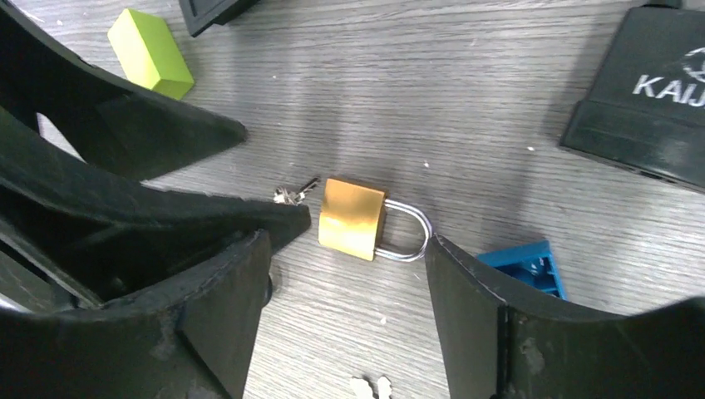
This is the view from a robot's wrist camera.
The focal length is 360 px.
How far is point <288, 361> from me, looking through this camera?
=> 8.9 inches
is point <488, 325> behind point <622, 40> depth-wise
Write 1 for yes and 0 for no.
=> 0
depth check: point <32, 212> vs point <312, 40>, which is farther
=> Point <312, 40>
Which one is more in the foreground, point <164, 58> or point <669, 60>?
=> Point <669, 60>
